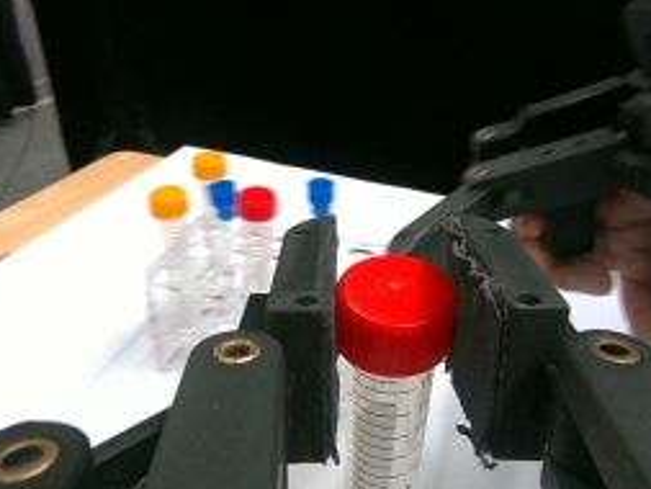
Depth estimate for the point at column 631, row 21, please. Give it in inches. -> The depth is 6.6 inches.
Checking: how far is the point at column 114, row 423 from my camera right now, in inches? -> About 12.5 inches.
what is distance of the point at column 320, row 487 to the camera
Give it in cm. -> Approximately 28.7 centimetres.
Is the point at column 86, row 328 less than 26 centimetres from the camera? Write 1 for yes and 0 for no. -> 0
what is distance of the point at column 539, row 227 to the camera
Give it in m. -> Estimated at 0.190 metres.
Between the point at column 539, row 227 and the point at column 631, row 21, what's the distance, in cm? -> The distance is about 7.0 centimetres.
